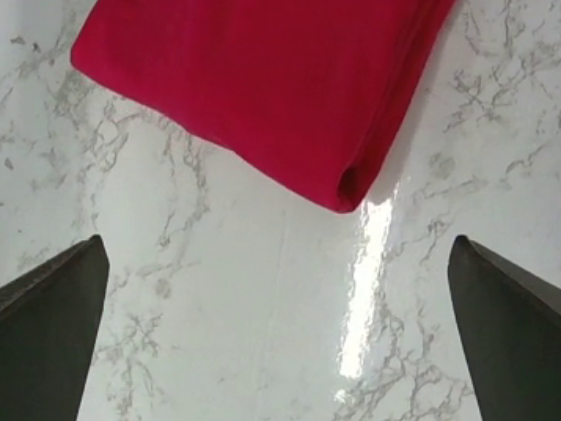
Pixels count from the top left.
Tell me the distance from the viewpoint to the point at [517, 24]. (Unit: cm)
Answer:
approx. 27.5 cm
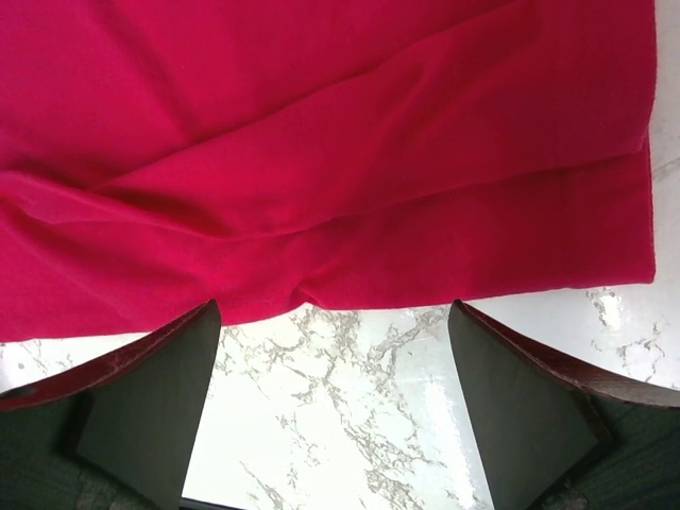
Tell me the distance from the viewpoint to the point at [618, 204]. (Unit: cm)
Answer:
approx. 13.4 cm
